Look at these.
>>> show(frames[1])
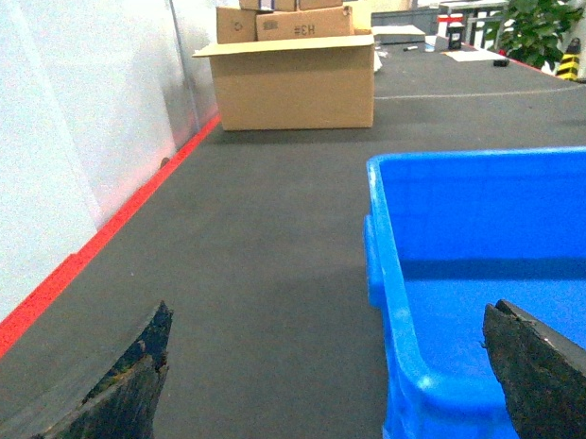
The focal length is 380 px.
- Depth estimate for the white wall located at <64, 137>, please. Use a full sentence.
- Relative to the camera, the white wall located at <64, 137> sits at a depth of 66.7 cm.
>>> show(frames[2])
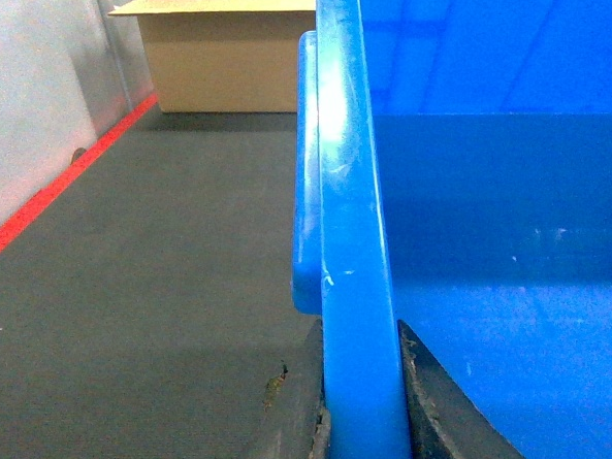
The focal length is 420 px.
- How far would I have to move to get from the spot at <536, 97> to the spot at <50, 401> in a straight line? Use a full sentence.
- The vector from the spot at <536, 97> to the spot at <50, 401> has a length of 48.4 cm.
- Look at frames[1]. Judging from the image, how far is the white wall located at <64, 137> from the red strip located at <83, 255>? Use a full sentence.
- The white wall located at <64, 137> and the red strip located at <83, 255> sit about 20.6 cm from each other.
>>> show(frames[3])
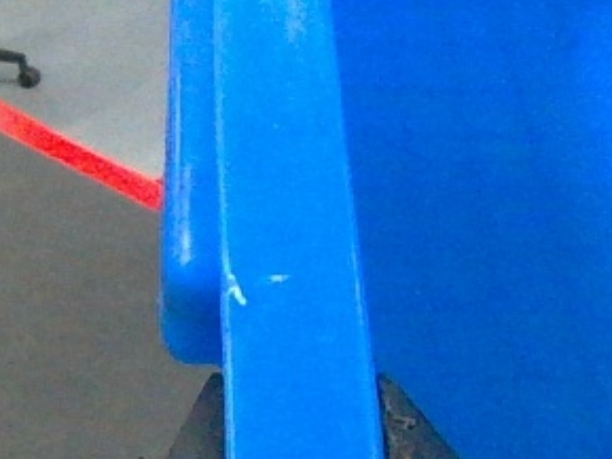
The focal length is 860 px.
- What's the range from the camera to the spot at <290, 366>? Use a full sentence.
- The spot at <290, 366> lies at roughly 8.2 cm from the camera.
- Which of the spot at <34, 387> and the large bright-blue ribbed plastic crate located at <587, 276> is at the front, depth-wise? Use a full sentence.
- Of the two, the spot at <34, 387> and the large bright-blue ribbed plastic crate located at <587, 276>, the one nearest the camera is the large bright-blue ribbed plastic crate located at <587, 276>.
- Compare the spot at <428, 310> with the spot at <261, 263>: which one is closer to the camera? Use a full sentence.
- Of the spot at <261, 263> and the spot at <428, 310>, the one nearer the lens is the spot at <261, 263>.
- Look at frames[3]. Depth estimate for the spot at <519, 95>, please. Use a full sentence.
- The spot at <519, 95> lies at roughly 30.2 cm from the camera.
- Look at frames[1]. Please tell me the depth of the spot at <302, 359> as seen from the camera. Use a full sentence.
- Relative to the camera, the spot at <302, 359> sits at a depth of 42.5 cm.
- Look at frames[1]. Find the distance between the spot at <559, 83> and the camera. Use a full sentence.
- The estimated depth of the spot at <559, 83> from the camera is 140.4 cm.
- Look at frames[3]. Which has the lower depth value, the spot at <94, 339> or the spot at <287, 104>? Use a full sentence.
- Comparing how far the spot at <94, 339> and the spot at <287, 104> are from the camera, the nearer is the spot at <287, 104>.
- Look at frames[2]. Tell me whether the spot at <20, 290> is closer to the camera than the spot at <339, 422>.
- no
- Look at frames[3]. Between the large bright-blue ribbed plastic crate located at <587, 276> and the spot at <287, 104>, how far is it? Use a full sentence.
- The Euclidean distance from the spot at <287, 104> to the large bright-blue ribbed plastic crate located at <587, 276> measures 19.6 cm.
